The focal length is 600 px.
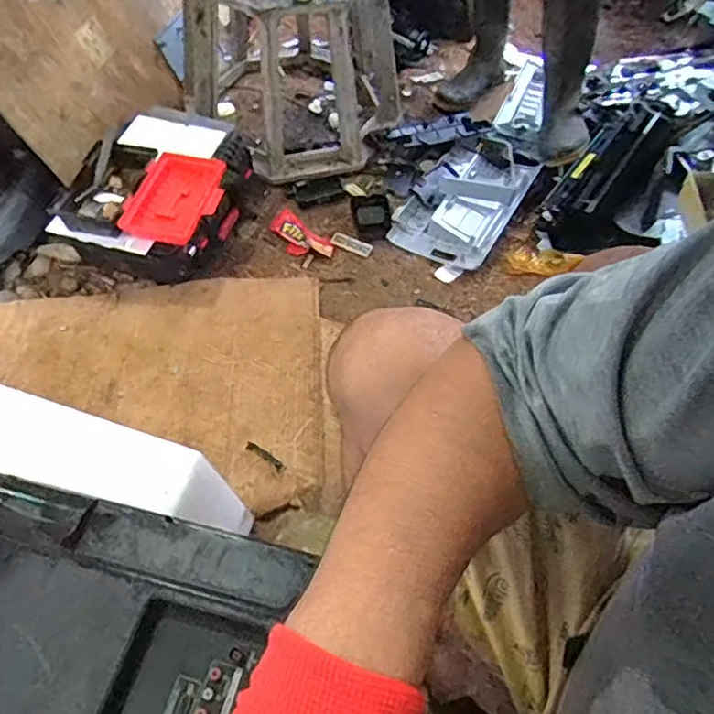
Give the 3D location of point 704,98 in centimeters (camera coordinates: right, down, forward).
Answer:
(69.7, -51.9, 120.8)

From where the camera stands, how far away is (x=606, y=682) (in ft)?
1.189

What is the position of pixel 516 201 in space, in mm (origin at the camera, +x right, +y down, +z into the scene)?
(330, -321, 1244)

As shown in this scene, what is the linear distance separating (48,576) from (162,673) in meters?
0.121

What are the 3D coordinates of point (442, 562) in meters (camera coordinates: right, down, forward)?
(0.037, 0.089, 0.261)

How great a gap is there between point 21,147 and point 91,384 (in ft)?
1.756

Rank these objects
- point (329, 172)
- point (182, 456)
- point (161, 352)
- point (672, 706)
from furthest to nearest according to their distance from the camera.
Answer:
point (329, 172)
point (161, 352)
point (182, 456)
point (672, 706)

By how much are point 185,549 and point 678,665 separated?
15.32 inches

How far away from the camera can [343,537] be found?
26.7cm

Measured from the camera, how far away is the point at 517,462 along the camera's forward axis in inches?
12.26

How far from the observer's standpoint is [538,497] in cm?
32.1

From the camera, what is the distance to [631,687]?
0.336 meters

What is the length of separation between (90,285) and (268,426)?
20.58 inches

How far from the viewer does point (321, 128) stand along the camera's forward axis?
4.701ft

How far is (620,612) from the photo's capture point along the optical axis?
1.273ft

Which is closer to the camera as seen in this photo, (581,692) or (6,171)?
(581,692)

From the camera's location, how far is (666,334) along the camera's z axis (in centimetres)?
25.5

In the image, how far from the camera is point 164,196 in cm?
108.2

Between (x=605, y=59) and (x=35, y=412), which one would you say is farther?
(x=605, y=59)

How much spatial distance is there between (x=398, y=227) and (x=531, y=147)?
370 millimetres

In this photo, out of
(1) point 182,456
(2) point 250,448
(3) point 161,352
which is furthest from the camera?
(3) point 161,352

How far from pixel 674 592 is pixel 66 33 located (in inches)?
53.48

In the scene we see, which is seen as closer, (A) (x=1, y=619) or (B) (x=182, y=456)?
(A) (x=1, y=619)
